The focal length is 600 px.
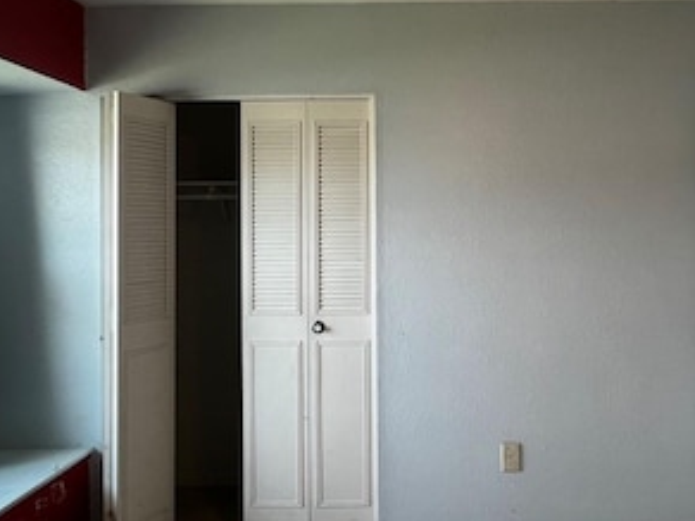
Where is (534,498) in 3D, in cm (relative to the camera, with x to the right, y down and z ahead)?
(83, 102, 258)

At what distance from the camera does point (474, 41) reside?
2.51 m

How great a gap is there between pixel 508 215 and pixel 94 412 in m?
1.97

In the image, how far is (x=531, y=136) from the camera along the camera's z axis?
2495 millimetres

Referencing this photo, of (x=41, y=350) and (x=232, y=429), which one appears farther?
(x=232, y=429)

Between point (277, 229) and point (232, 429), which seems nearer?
point (277, 229)

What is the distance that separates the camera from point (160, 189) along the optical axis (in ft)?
9.09

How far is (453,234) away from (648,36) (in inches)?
47.9

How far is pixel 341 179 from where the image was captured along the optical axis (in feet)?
8.81

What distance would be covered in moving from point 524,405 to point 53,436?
202 centimetres

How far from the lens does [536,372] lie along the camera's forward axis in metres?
2.55

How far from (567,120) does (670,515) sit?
177 centimetres

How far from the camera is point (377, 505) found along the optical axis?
2684mm

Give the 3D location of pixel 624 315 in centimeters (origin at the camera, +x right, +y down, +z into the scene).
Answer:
(122, 23, 248)

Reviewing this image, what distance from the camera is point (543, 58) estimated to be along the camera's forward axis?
2.47 meters

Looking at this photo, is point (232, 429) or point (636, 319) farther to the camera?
point (232, 429)

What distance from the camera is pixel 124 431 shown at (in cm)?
263

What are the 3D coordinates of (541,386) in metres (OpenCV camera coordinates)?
(0.86, 0.54, 2.55)

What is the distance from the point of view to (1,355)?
2831 millimetres

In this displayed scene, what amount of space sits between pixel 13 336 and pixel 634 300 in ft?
8.78

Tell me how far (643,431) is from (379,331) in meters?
1.23
